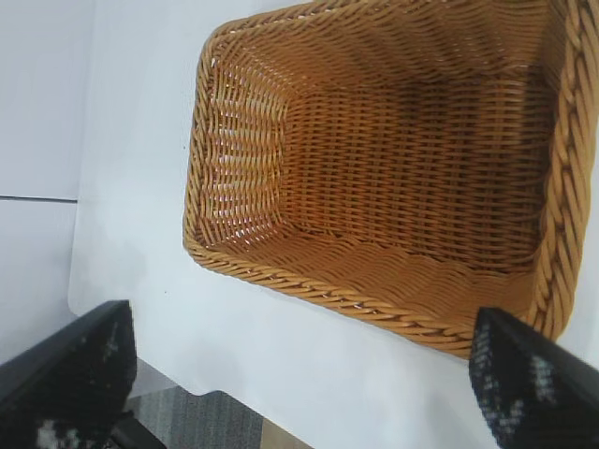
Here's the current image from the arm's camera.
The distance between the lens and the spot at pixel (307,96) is 406 millimetres.
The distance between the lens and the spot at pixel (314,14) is 303 millimetres.
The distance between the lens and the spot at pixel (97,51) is 711 millimetres.
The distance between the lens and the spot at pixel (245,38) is 357 millimetres.
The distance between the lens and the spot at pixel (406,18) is 269 millimetres.
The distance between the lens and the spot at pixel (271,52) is 369 millimetres.
